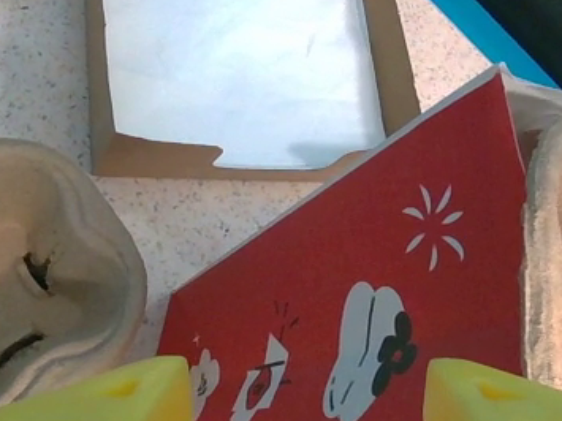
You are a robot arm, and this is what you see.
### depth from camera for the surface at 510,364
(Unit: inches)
The surface at 510,364 sits about 4.5 in away.

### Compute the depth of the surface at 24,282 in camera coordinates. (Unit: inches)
Close to 10.7 in.

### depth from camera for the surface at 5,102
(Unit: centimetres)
Close to 35.0 cm.

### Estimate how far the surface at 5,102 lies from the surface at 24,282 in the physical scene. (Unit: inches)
I'd say 5.1 in.

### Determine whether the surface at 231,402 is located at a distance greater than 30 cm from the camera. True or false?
False

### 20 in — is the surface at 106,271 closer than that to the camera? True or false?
True

